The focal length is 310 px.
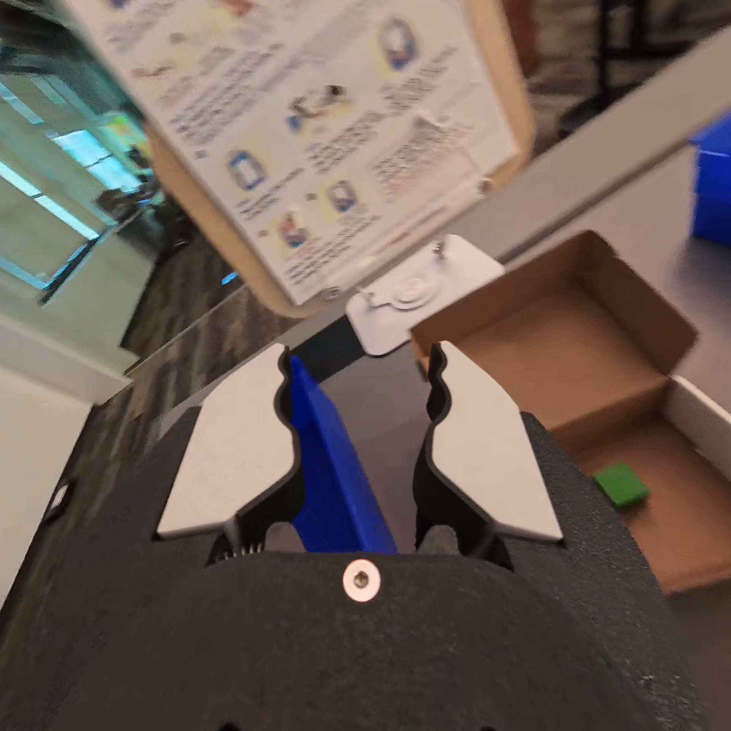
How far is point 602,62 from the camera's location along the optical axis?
1396mm

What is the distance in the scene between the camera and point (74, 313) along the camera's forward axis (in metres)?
3.174

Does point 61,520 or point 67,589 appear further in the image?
point 61,520

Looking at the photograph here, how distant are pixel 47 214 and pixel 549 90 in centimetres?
531.9

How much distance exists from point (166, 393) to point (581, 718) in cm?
282.6

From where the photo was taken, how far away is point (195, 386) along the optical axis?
221.1 cm

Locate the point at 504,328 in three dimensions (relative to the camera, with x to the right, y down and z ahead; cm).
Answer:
(12.5, -3.3, 27.7)

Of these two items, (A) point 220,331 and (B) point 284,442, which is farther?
(A) point 220,331

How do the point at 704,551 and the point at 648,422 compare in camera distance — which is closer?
the point at 704,551

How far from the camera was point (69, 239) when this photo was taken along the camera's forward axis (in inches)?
148.05

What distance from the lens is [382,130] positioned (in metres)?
0.297

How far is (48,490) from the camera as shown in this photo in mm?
2238

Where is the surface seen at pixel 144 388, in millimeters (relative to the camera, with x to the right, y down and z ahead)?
(-1907, 202, 2651)

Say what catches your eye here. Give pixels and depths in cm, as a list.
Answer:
- wooden sign board (308,130): 29.1 cm
- open brown mailer box (648,300): 21.0 cm
- green cube (621,489): 22.3 cm

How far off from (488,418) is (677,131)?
60.4 centimetres

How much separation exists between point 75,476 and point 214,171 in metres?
3.099

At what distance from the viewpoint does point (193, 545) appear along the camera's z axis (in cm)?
5.7

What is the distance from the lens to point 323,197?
1.033 ft
